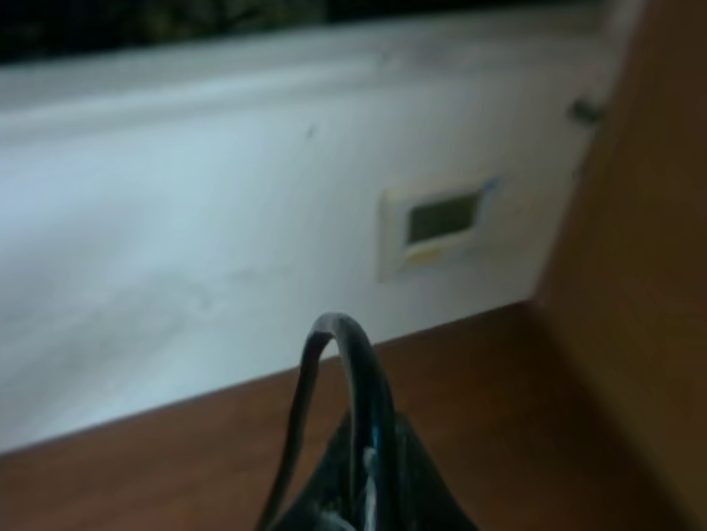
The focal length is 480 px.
From where this photo was taken, how far away is the spot at pixel (405,313)? Give it in inches.
24.9 inches
farther from camera: the spot at pixel (184,453) or the spot at pixel (491,286)?
The spot at pixel (491,286)
What's the camera depth reading for the spot at pixel (539,345)? Give it in inches.
26.0 inches
What's the camera's distance to the spot at pixel (394,475)? Give it in inches.
2.7 inches
depth of the spot at pixel (573,416)
Give it in inches.
23.1 inches
